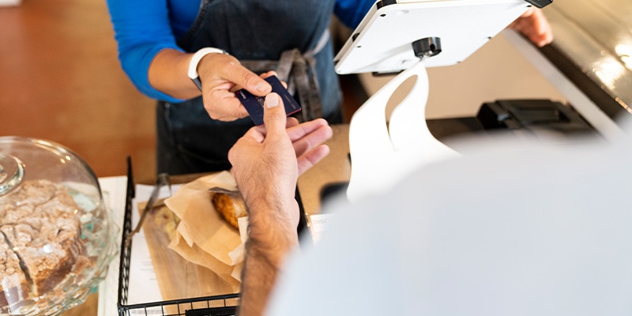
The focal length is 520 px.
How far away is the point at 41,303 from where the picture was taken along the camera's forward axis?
681 mm

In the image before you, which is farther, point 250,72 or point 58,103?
point 58,103

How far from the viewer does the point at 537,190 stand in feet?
1.03

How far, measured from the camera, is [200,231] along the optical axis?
2.56 feet

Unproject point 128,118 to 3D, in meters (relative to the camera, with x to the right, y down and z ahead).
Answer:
(-0.86, -0.18, 2.40)

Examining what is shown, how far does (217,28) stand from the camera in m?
1.01

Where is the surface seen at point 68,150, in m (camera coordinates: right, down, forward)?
(-0.39, -0.01, 0.83)

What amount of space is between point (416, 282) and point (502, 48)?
121 centimetres

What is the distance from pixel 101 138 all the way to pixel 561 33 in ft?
6.42

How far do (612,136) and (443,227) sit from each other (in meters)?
0.67

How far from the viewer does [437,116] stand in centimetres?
172

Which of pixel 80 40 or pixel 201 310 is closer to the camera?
pixel 201 310

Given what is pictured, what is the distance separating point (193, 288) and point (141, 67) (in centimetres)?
45

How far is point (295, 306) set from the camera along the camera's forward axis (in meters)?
0.33

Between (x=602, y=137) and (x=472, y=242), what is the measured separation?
2.33 ft

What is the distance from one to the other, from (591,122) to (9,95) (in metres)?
2.40

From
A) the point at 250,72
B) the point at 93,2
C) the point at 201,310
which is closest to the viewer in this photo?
the point at 201,310

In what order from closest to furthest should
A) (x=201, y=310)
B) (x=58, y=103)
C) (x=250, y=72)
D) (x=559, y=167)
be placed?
(x=559, y=167) → (x=201, y=310) → (x=250, y=72) → (x=58, y=103)

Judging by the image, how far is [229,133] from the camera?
3.77 ft

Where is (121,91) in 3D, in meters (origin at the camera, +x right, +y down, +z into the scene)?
(-0.94, -0.32, 2.53)

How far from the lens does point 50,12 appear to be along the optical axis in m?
3.00

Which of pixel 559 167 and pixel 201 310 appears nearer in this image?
pixel 559 167

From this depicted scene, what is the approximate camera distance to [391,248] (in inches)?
12.9
